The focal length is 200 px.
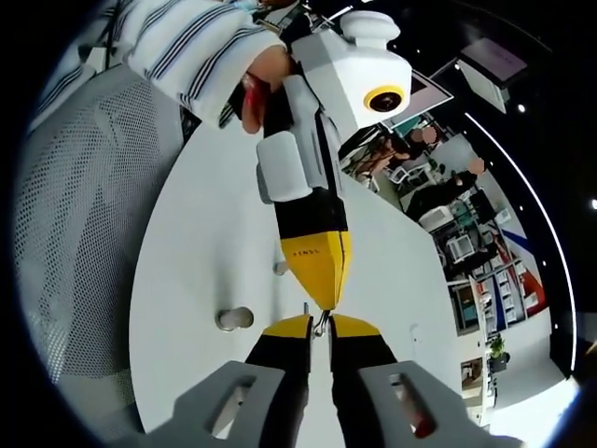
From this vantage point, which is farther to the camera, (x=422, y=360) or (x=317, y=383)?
(x=422, y=360)

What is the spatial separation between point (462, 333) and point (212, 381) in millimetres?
3249

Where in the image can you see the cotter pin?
[322, 323]

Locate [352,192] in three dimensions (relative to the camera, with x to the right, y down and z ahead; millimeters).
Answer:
(111, -98, 528)

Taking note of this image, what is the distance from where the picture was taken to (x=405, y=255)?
0.59m

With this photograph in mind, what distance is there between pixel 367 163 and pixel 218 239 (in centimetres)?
213.6

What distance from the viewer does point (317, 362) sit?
233 mm

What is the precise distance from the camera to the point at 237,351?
0.18 m

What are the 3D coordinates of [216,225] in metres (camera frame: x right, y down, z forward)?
(-0.124, -0.004, 0.240)

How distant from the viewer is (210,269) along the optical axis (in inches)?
8.19

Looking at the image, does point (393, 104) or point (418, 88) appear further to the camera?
point (418, 88)

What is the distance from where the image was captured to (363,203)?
1.792ft

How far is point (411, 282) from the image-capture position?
1.763 feet

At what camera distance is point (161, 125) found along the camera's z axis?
18.7 centimetres

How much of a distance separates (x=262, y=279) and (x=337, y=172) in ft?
0.58

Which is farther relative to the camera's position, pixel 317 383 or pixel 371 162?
pixel 371 162

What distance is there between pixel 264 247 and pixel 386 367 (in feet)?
0.78

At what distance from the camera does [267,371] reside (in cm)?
5.4
